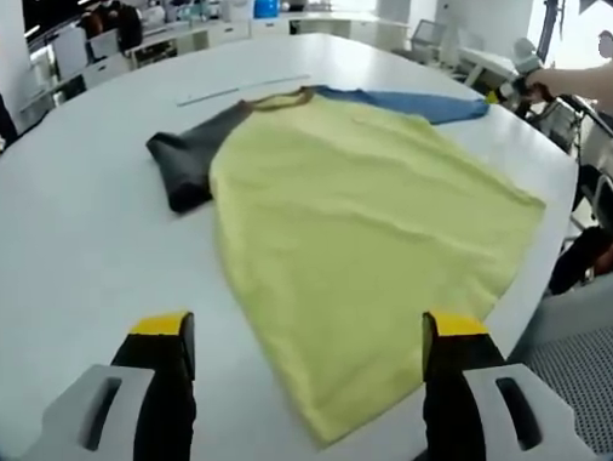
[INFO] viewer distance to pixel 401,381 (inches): 6
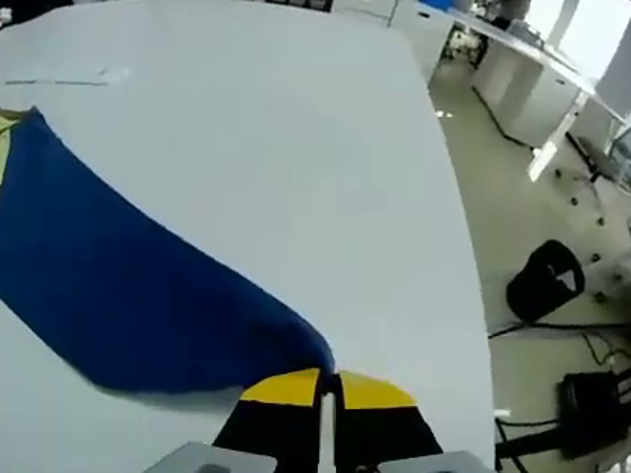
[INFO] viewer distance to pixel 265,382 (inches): 4
